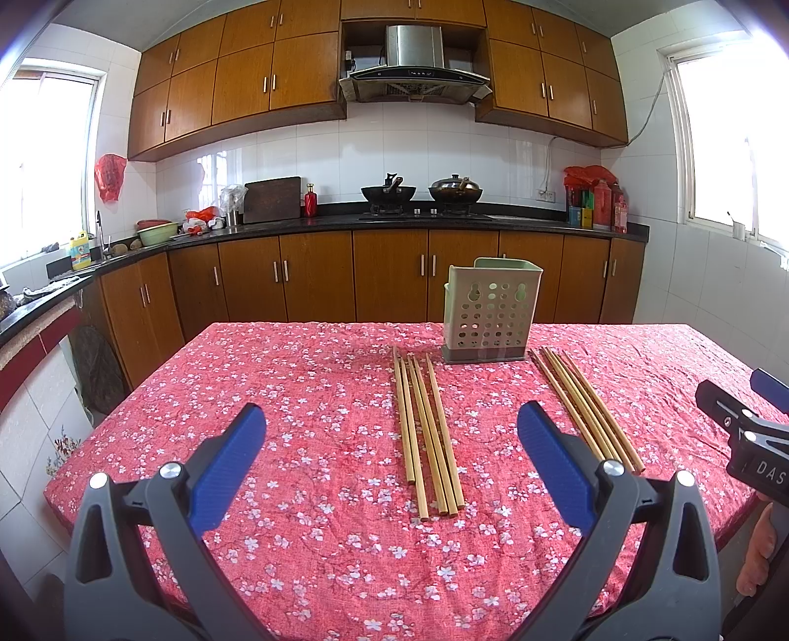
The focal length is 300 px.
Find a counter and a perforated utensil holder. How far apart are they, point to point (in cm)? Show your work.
Counter: pixel (518, 223), depth ≈ 155.4 cm
Perforated utensil holder: pixel (489, 316), depth ≈ 42.2 cm
Difference in the image plane ≈ 78.8 cm
Depth difference = 155.4 - 42.2 = 113.2 cm
Straight-line distance = √(difference in the image plane² + depth difference²) = √(78.8² + 113.2²) = 137.9 cm
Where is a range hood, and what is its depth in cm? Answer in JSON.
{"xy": [415, 74], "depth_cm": 128.5}
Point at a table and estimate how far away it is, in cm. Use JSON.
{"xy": [276, 395], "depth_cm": 36.8}
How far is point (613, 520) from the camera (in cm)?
4.4
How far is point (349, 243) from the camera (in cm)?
151.4
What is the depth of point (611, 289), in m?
1.650
